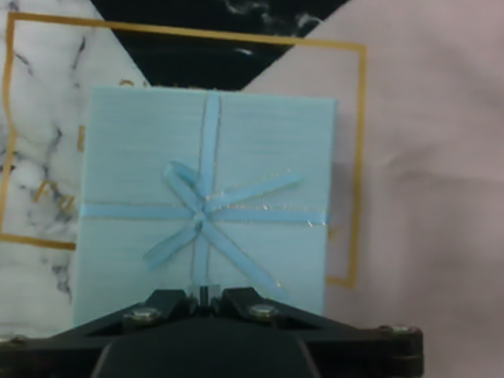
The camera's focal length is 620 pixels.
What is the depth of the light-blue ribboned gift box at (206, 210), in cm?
37.5
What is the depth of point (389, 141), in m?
0.443
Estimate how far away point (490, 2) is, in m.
0.446
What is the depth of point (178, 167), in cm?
37.3
